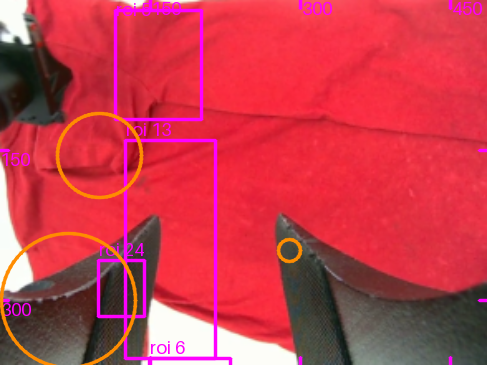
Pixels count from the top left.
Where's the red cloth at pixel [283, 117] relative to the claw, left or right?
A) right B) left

A

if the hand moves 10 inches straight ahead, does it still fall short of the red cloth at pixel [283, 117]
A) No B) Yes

A

